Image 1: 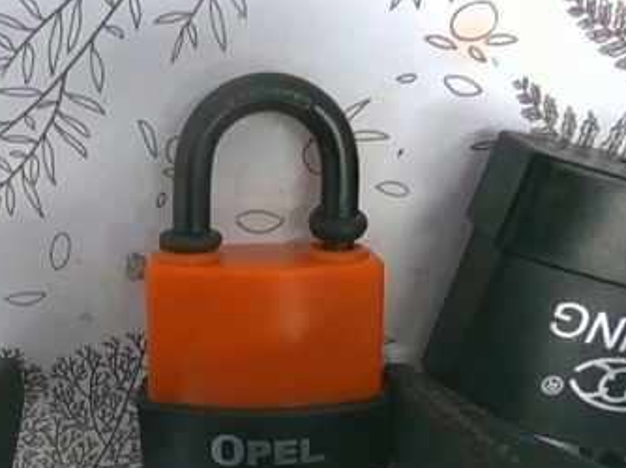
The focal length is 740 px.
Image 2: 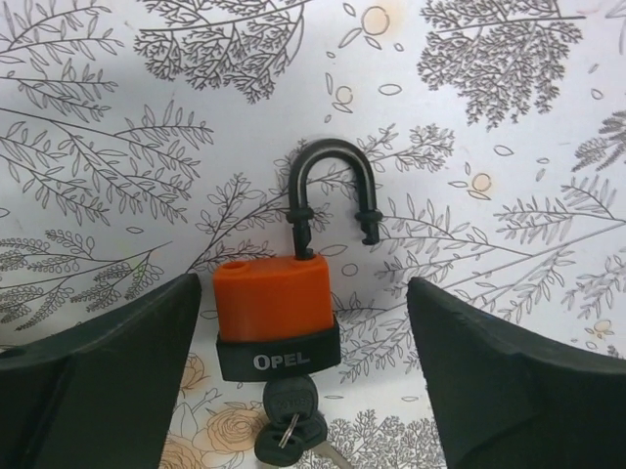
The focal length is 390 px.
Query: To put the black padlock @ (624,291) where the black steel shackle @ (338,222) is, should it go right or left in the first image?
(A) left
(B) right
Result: (A) left
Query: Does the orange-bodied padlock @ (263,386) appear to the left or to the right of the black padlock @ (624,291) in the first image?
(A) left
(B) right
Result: (A) left
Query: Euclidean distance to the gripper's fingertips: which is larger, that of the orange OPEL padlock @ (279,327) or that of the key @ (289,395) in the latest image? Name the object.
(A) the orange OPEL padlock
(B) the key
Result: (B) the key
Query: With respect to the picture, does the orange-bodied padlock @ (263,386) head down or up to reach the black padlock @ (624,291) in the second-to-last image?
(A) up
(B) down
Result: (A) up
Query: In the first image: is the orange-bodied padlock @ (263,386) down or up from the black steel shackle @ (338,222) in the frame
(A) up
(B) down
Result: (B) down
